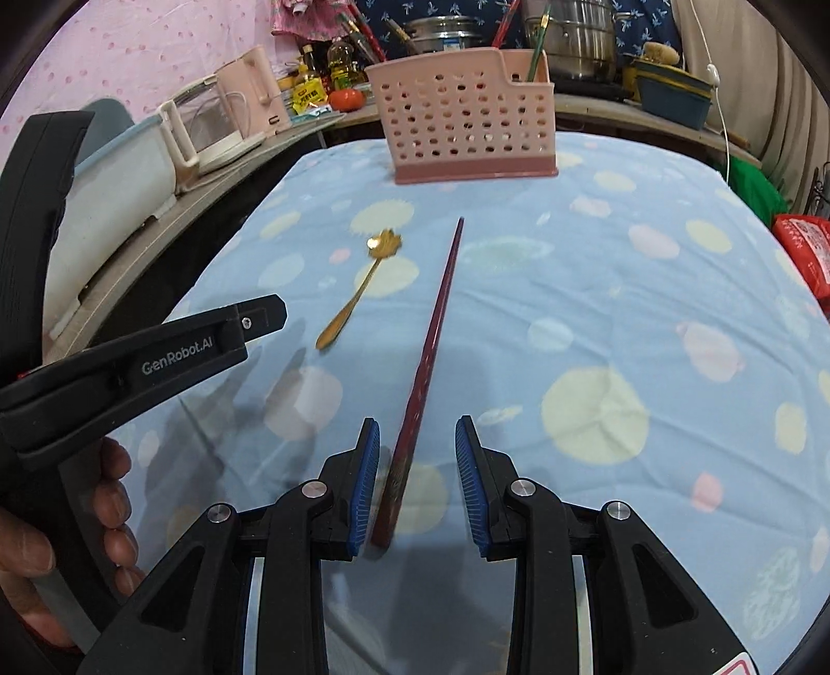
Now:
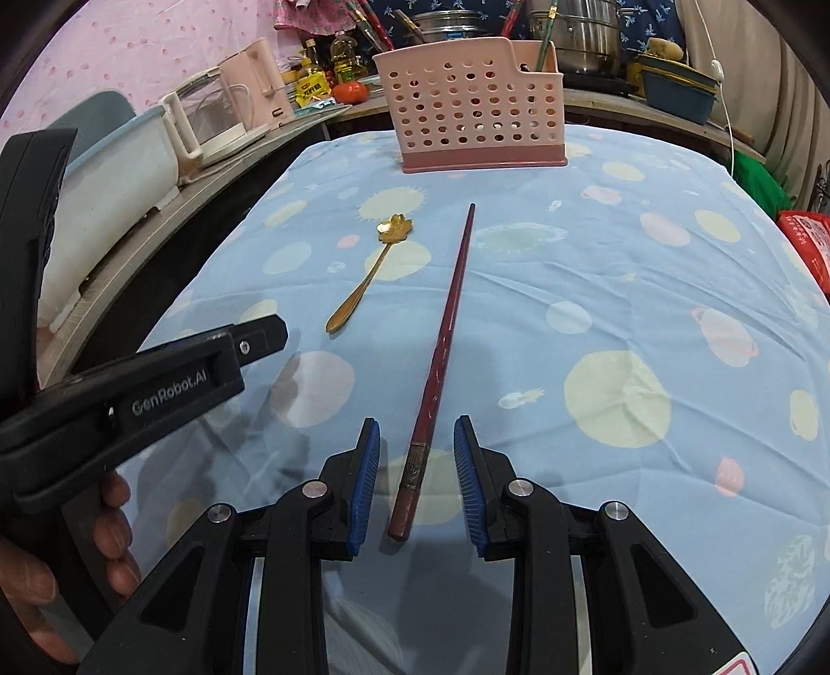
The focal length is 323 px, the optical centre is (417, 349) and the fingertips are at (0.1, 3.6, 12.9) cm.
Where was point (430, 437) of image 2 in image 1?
[411, 452]
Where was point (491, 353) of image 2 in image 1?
[472, 370]
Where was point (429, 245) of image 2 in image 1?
[417, 261]
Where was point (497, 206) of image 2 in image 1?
[486, 220]
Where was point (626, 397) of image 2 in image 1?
[603, 415]
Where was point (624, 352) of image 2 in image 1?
[604, 370]
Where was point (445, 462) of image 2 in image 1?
[428, 474]
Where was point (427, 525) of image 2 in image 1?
[416, 533]
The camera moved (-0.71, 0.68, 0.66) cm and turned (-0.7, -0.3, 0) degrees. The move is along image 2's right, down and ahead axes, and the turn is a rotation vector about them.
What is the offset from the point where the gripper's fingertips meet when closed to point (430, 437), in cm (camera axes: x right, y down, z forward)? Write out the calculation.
Same point in image 1: (411, 452)
Lens distortion: small
Corrected for the turn = (411, 452) rotated by (0.7, 0.3, 0) degrees = (413, 448)
Shift in x = 413 - 430 = -17 px
Pixels from centre = 413 - 417 = -4 px
Depth = (focal length × move right - pixels from centre × move ahead) / shift = (323 × (-0.71) - (-4) × 0.66) / (-17) = (-229.33 - (-2.64)) / (-17) = -226.69 / (-17) = 13.3 cm
Right of the camera ≈ 0.5 cm
Down from the camera ≈ 3.8 cm
From the fingertips = (right, down, depth) - fingertips = (0.5, 3.8, 13.3) - (0.1, 3.6, 12.9) = (0.4, 0.2, 0.4) cm
Between the fingers? yes
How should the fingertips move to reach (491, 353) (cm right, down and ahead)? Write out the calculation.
Same point in image 1: (472, 370)
Lens distortion: small
Corrected for the turn = (472, 370) rotated by (0.7, 0.3, 0) degrees = (474, 366)
Shift in x = 474 - 491 = -17 px
Pixels from centre = 474 - 417 = 57 px
Depth = (focal length × move right - pixels from centre × move ahead) / shift = (323 × (-0.71) - 57 × 0.66) / (-17) = (-229.33 - 37.62) / (-17) = -266.95 / (-17) = 15.7 cm
Right of the camera = (x - centre x) × depth / focal length = (491 - 417) × 15.7 / 323 = 3.6 cm
Down from the camera = (y - centre y) × depth / focal length = (353 - 349) × 15.7 / 323 = 0.2 cm
From the fingertips = (right, down, depth) - fingertips = (3.6, 0.2, 15.7) - (0.1, 3.6, 12.9) = (3.5, -3.4, 2.8) cm
Between the fingers? no
